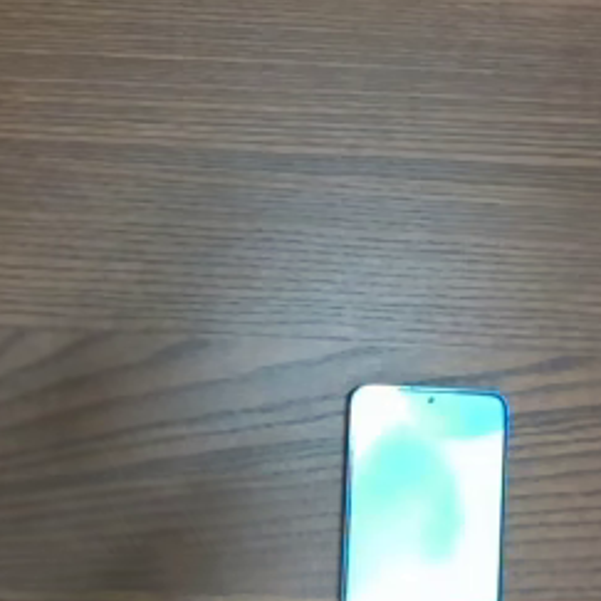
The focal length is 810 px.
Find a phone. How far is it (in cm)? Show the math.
Location: (424, 555)
Edge pixels: (345, 554), (500, 560)
Apparent size = sqrt((500 - 345)^2 + (560 - 554)^2) = 155 px
Actual size: about 7.3 cm
Depth = focal length * actual size / apparent size = 810 * 7.3 / 155 = 38.1 cm
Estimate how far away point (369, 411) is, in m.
0.374
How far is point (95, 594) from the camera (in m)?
0.369
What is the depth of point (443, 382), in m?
0.386
